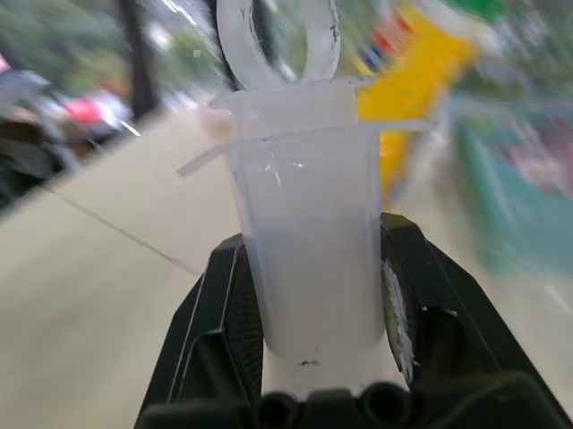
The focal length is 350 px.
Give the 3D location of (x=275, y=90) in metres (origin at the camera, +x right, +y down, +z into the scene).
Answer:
(-0.002, -0.027, 0.077)

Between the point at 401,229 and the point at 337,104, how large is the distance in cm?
3.1

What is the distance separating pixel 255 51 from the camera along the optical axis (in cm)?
8.2

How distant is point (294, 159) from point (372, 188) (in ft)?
0.06

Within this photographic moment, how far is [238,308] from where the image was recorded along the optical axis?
0.229 ft

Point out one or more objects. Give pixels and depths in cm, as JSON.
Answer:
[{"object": "barrel", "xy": [310, 241], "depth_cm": 7.8}]

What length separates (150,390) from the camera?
0.06m

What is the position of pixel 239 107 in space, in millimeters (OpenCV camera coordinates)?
(-9, -23, 77)

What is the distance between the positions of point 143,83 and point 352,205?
89.3cm

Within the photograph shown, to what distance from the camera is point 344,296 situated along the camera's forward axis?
81 millimetres

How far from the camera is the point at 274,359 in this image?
3.39 inches

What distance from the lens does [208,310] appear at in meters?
0.07

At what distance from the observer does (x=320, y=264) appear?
0.260 feet

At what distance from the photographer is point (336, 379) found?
0.285 feet
